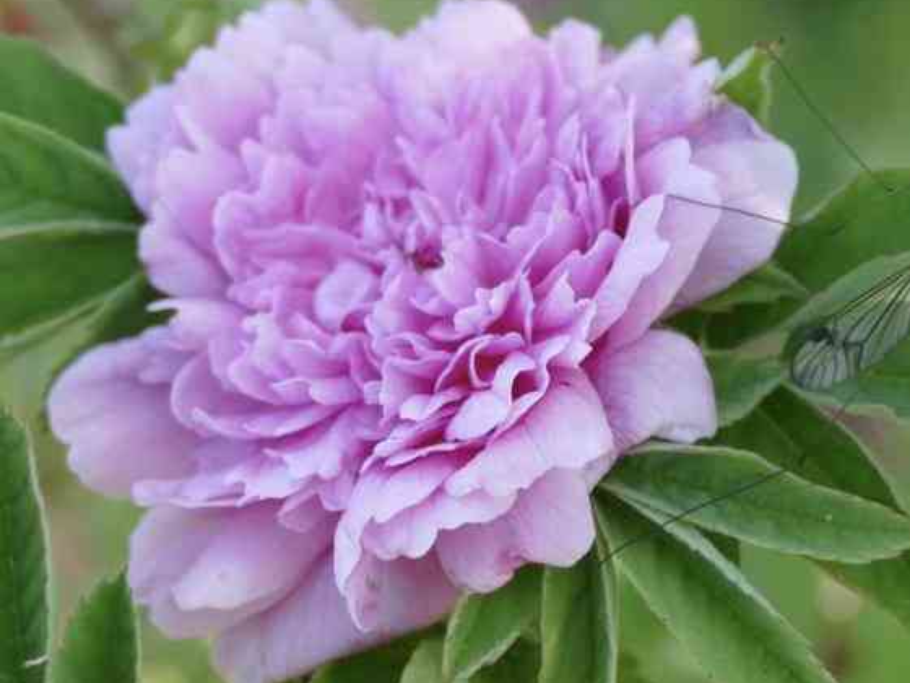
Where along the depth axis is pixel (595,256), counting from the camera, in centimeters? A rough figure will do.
~20 centimeters.
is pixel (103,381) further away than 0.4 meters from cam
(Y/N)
N.
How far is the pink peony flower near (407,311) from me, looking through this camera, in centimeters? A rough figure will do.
~21 centimeters.
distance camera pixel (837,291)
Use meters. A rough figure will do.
~0.21 meters.
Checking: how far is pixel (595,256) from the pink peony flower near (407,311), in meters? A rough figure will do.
~0.02 meters.
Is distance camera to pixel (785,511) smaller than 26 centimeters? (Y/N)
Y.
